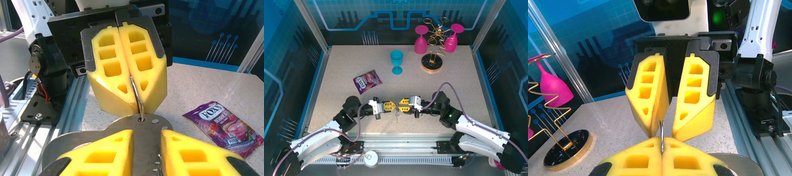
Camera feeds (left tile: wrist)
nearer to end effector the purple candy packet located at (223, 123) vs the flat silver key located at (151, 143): the flat silver key
